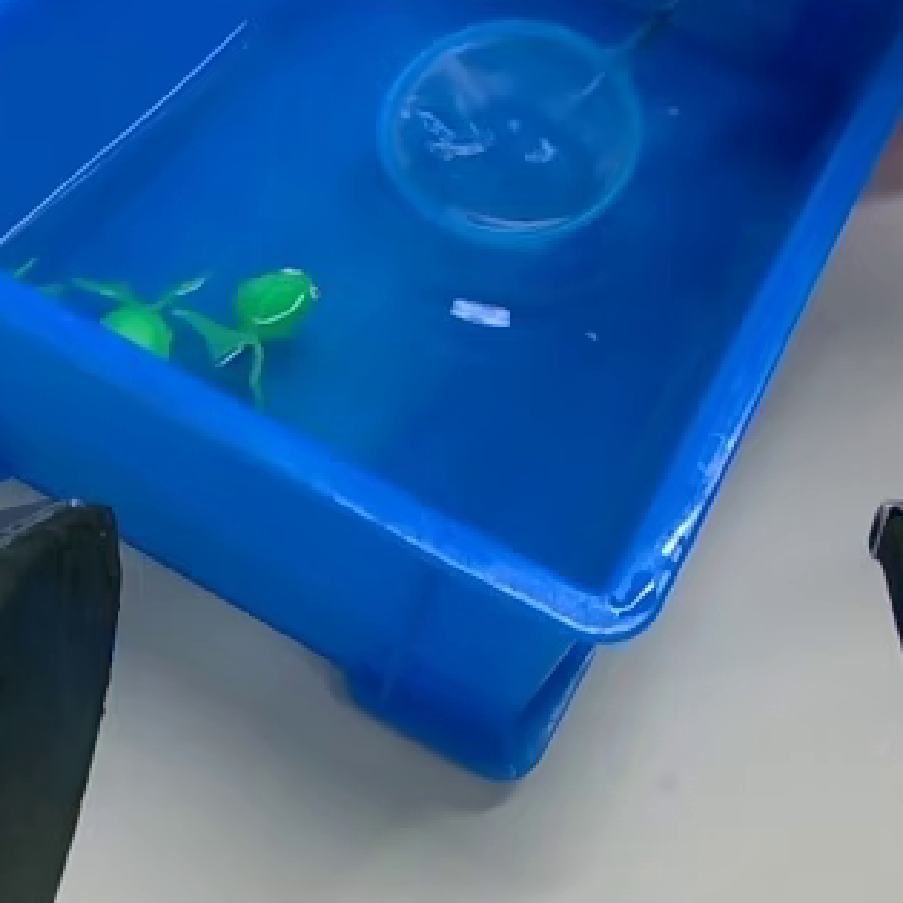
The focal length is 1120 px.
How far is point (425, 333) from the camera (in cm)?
28.9
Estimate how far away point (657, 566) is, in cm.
19.3
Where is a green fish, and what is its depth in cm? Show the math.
Position in the image: (270, 305)
Endpoints: (214, 361), (304, 276)
Span in pixels = √((304 − 214)² + (361 − 276)²) = 124 px
True span ≈ 3.1 cm
Distance = focal length × true span ÷ span in pixels = 1120 × 3.1 ÷ 124 = 28.0 cm
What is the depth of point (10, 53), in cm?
24.5
